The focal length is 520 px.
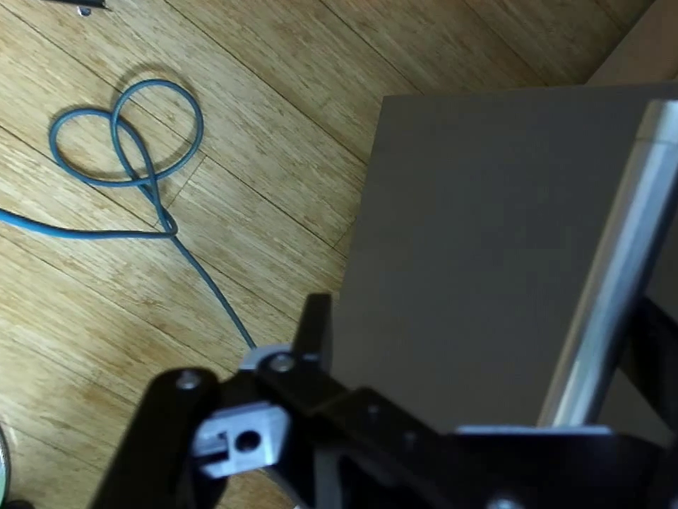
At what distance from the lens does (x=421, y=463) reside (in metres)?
0.078

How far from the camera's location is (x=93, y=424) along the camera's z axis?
898 mm

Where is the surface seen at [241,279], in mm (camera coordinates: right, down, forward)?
(-157, 41, 849)

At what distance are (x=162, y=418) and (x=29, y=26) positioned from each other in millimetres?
798

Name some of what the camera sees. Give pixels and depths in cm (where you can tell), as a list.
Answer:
- blue cable [128,177]
- round metal bar handle [622,268]: 13.3 cm

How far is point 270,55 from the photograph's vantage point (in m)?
0.756

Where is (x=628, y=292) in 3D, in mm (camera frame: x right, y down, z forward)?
(77, 10, 134)

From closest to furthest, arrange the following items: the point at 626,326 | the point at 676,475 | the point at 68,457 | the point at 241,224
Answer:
the point at 676,475 < the point at 626,326 < the point at 241,224 < the point at 68,457

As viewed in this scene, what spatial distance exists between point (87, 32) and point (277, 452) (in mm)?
771

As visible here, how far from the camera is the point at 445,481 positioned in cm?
7.2

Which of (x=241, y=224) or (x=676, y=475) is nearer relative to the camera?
(x=676, y=475)

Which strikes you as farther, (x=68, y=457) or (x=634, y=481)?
(x=68, y=457)

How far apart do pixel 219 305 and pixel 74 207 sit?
257 millimetres

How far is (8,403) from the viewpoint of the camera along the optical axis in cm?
87.1

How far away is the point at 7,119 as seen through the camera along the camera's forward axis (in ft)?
2.454

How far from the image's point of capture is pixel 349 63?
2.523ft

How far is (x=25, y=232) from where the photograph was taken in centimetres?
79.6

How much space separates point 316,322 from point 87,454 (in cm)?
94.2
